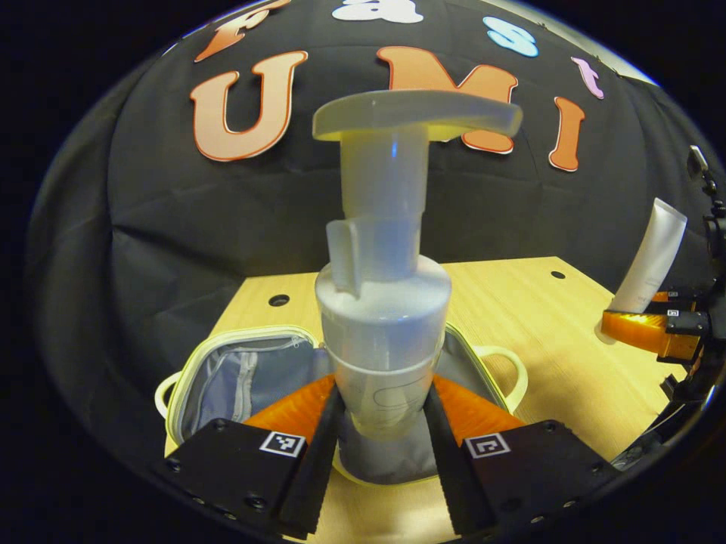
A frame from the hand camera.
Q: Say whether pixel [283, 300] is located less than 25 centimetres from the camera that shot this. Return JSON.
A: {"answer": false}
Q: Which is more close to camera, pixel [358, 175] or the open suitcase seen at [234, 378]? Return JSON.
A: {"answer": "pixel [358, 175]"}
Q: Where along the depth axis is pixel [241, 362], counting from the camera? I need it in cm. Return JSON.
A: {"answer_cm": 36.0}
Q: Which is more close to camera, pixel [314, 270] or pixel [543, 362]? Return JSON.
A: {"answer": "pixel [543, 362]"}
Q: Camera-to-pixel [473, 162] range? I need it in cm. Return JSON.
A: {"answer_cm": 51.5}
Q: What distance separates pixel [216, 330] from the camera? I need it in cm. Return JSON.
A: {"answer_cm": 49.3}
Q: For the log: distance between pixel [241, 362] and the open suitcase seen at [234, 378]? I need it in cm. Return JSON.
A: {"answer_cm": 4.0}
